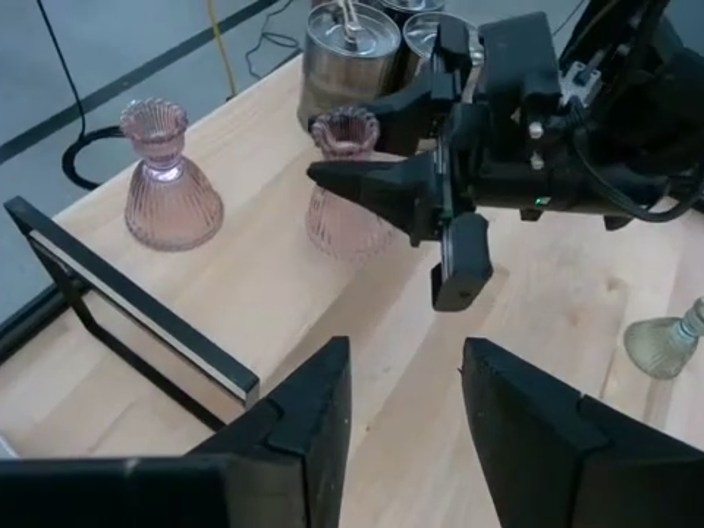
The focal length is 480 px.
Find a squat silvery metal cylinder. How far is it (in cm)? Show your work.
Position in the image: (346, 52)
Opposite edges: (304, 62), (389, 70)
Size in the image = √((389 − 304)² + (70 − 62)²) = 85 px
Actual size ≈ 6.7 cm
Depth = focal length × actual size / size in the image = 480 × 6.7 / 85 = 37.8 cm
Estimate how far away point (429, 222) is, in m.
0.262
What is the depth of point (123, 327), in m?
0.438
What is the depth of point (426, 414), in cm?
45.5
